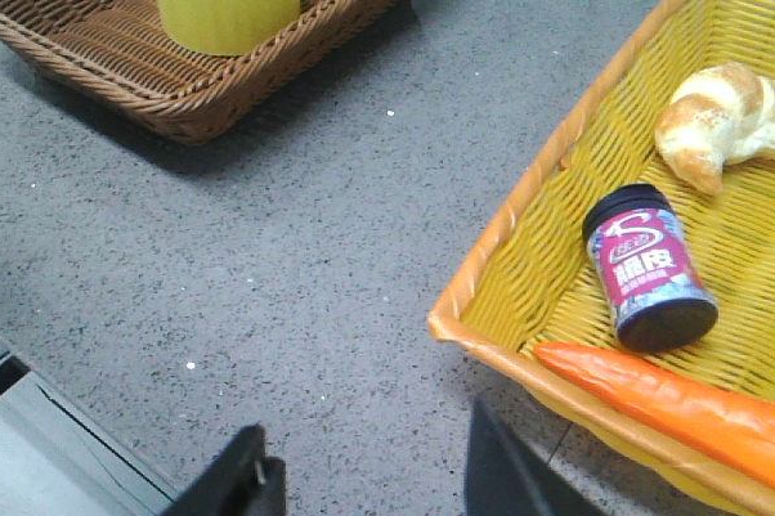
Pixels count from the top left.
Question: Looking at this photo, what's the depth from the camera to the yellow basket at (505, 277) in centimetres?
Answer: 31.0 centimeters

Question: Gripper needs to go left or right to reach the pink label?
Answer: Right

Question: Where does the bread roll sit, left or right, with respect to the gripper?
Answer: Right

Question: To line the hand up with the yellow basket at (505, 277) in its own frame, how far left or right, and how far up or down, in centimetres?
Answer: Right 6.7 centimeters, down 3.0 centimeters

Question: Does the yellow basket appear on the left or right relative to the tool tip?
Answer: Right

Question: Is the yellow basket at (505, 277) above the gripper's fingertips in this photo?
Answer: Yes

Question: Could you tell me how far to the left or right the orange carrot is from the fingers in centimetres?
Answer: Right 13.0 centimeters

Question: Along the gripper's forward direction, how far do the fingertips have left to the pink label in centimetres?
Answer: 19.9 centimeters

